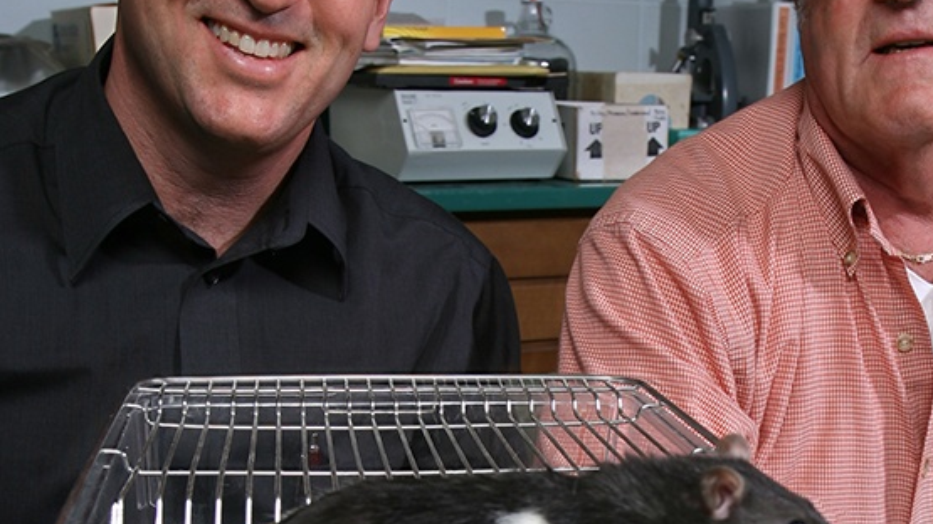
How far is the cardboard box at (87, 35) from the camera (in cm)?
273.0
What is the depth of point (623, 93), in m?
3.201
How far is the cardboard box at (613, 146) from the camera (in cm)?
299.0
